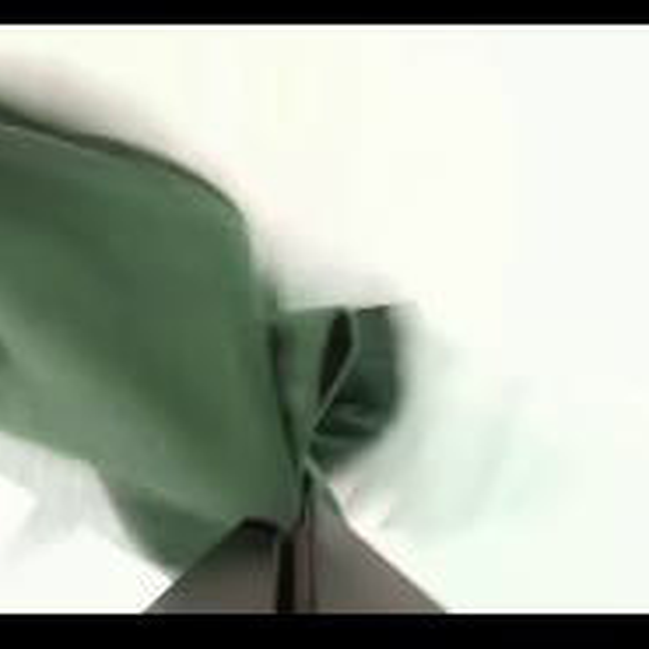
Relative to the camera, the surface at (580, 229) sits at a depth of 342 millimetres.
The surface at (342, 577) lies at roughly 143 millimetres from the camera.
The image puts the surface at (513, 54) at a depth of 335 millimetres.
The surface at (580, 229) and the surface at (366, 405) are 122 millimetres apart.
